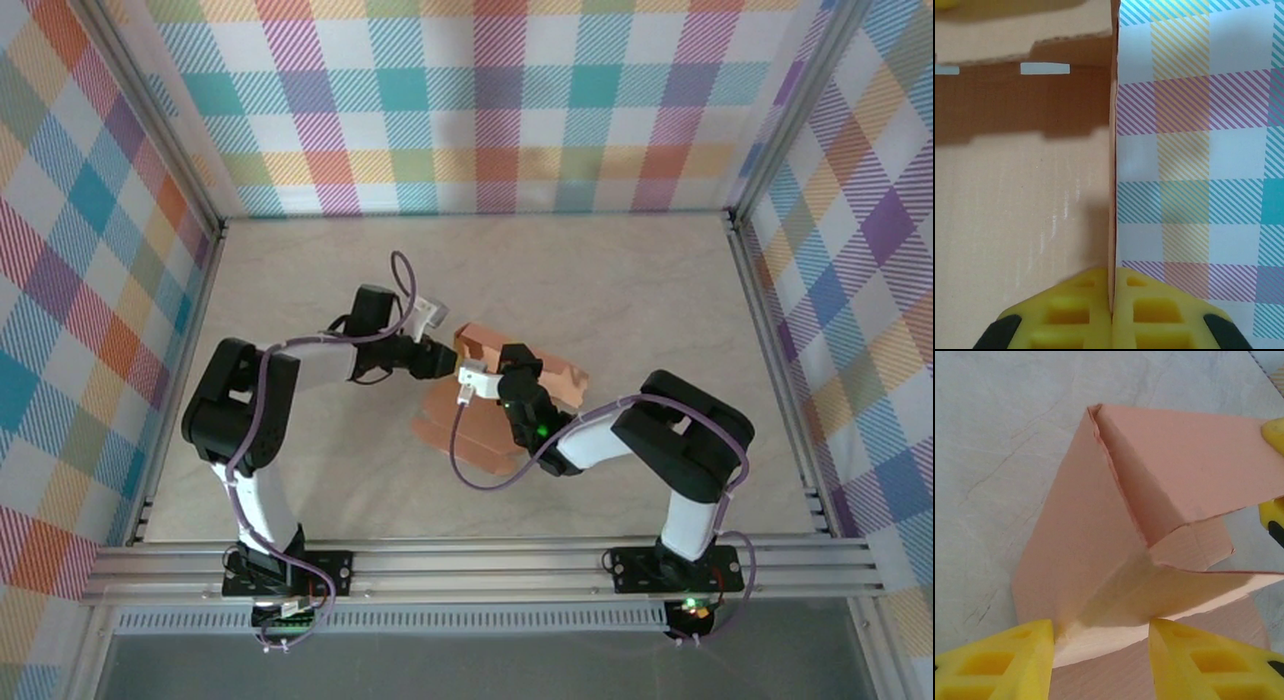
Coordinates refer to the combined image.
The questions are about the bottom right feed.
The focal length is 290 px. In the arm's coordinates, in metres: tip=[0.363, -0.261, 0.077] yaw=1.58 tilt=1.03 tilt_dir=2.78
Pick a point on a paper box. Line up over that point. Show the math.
Paper box: pixel (1089, 533)
Going straight down, the gripper lands at: (1101, 634)
Gap right in the image ≈ -0.019 m
Gap up in the image ≈ 0.022 m
Image right, in the arm's axes = (cos(yaw), sin(yaw)) = (cos(1.58), sin(1.58)) = (-0.009, 1.000)
Image up, in the arm's axes = (-sin(yaw), cos(yaw)) = (-1.000, -0.009)
Move = gap right × image right + gap up × image up = -0.019 × (-0.009, 1.000) + 0.022 × (-1.000, -0.009) = (-0.022, -0.019) m
Goal = tip + move = (0.363, -0.261) + (-0.022, -0.019) = (0.341, -0.280) m
Length of the move = √((-0.022)² + (-0.019)²) = 0.029 m
Lined up already (within 0.02 m)? 0.029 ≥ 0.02, so no
